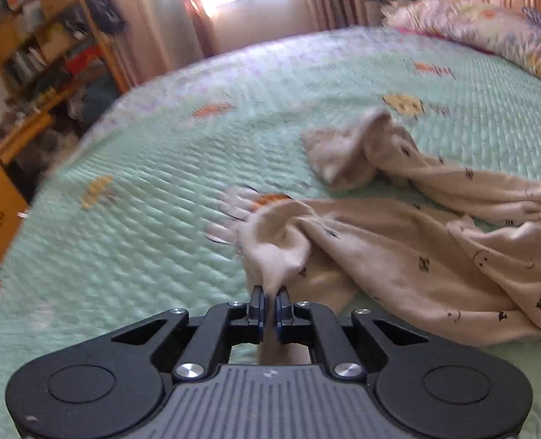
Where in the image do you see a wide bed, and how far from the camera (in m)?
[158, 195], 0.365 m

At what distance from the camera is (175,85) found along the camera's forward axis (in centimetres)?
96.2

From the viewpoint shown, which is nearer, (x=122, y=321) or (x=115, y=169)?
(x=122, y=321)

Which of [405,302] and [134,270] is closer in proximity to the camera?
[405,302]

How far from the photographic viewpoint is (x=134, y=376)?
0.172 feet

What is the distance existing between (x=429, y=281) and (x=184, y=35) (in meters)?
2.255

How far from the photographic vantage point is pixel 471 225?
0.192m

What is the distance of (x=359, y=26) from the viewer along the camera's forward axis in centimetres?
172.9

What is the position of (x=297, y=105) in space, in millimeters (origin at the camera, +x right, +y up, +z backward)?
(51, 216, -478)

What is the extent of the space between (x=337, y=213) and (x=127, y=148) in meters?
0.530

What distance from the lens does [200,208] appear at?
320mm

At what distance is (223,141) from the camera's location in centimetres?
43.6

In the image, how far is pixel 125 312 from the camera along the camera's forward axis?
233mm

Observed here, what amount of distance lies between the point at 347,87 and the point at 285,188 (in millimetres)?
340

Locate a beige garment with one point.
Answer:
[428, 238]

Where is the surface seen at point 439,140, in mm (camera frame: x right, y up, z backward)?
(236, 113, -312)

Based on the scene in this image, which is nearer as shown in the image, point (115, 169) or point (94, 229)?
point (94, 229)

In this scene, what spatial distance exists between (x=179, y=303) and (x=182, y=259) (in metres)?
0.052

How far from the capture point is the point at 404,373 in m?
0.054
